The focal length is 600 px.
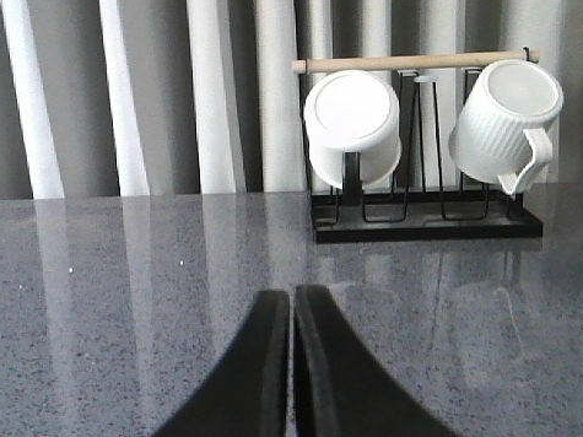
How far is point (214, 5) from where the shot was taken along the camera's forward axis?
709 mm

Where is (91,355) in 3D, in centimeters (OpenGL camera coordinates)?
(-13.4, -9.1, -41.8)

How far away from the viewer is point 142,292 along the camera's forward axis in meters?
0.506

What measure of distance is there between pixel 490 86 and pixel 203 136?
37.4 cm

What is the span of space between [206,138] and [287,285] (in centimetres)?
32.1

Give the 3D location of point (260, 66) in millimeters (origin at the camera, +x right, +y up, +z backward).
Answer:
(-38, 189, -742)

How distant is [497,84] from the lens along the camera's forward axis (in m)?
0.530

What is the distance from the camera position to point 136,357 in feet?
1.350

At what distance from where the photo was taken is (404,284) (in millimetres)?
496

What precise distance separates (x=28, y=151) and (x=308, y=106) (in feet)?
1.406

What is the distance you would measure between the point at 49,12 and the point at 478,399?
2.161ft

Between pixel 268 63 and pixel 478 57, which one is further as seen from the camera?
pixel 268 63

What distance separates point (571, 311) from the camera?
442 mm

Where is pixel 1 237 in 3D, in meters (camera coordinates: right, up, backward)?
(-0.310, -0.020, -0.659)

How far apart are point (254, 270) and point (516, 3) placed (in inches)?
18.68

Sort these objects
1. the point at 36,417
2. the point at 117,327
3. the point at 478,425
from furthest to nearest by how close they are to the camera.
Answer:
1. the point at 117,327
2. the point at 36,417
3. the point at 478,425

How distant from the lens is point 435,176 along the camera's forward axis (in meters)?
0.755

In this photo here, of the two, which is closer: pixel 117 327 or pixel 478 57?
pixel 117 327

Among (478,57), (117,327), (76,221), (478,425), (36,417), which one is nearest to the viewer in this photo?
(478,425)

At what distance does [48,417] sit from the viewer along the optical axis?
1.169ft

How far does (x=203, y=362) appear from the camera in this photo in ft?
1.313

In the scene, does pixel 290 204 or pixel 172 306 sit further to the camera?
pixel 290 204

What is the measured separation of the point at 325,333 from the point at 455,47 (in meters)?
0.693
